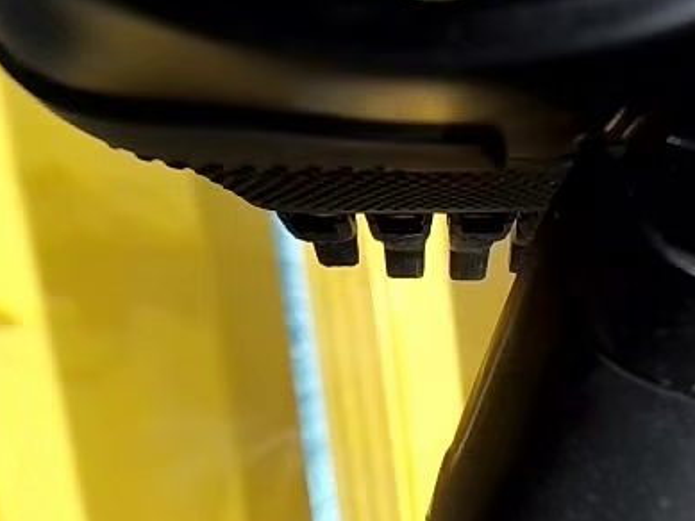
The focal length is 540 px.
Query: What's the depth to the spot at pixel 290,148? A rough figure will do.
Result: 3 in
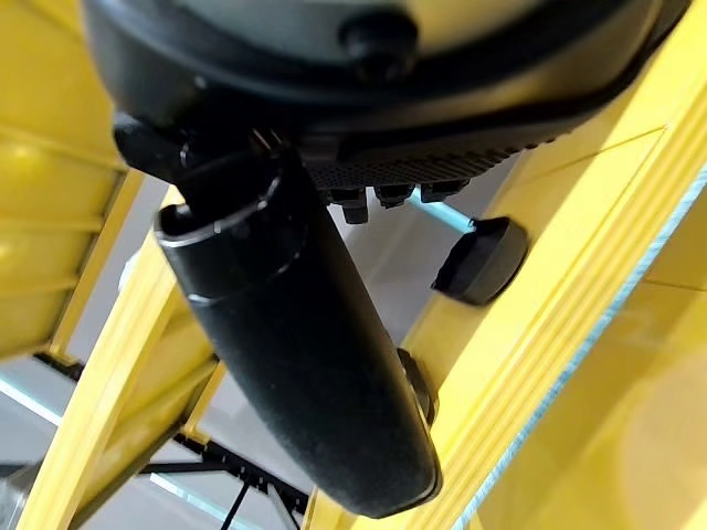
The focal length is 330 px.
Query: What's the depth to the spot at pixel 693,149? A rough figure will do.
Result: 12 in
